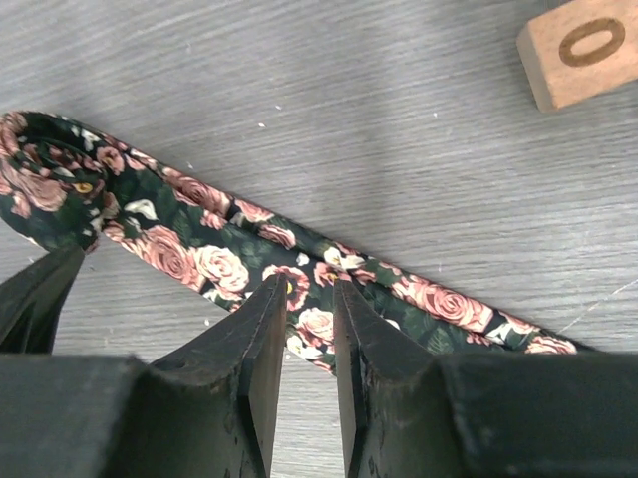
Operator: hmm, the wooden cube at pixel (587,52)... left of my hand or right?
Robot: Right.
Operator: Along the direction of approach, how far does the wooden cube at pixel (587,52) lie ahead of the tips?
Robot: Close to 1.9 in.
